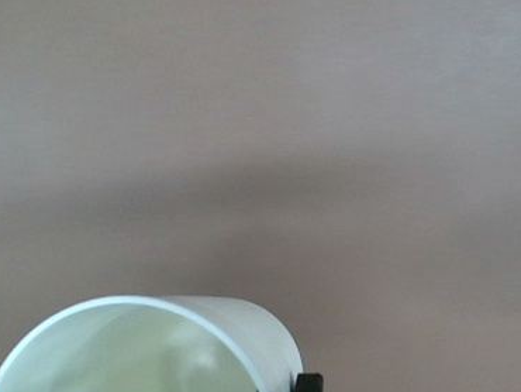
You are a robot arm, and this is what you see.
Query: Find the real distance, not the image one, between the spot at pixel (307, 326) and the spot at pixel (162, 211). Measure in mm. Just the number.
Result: 117
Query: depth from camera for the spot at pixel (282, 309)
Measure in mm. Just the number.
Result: 347
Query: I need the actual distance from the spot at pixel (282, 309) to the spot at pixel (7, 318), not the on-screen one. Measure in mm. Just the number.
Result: 188
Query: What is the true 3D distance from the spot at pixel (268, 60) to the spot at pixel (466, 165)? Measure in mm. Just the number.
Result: 134
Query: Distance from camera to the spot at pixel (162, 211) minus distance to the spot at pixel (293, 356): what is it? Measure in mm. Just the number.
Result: 158
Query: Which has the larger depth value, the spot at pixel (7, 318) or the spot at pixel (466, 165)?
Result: spot at pixel (7, 318)
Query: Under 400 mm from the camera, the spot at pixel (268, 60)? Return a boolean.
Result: true
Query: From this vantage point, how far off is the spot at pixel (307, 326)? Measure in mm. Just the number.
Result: 345
